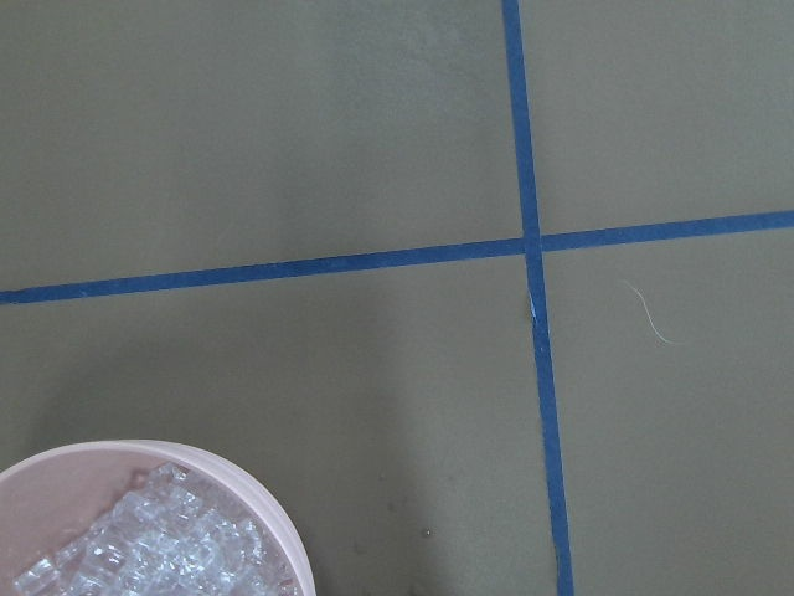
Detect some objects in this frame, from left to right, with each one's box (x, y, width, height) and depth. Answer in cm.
pink plastic bin: [0, 441, 316, 155]; 32.1 cm
clear bubble wrap: [14, 463, 287, 133]; 32.3 cm

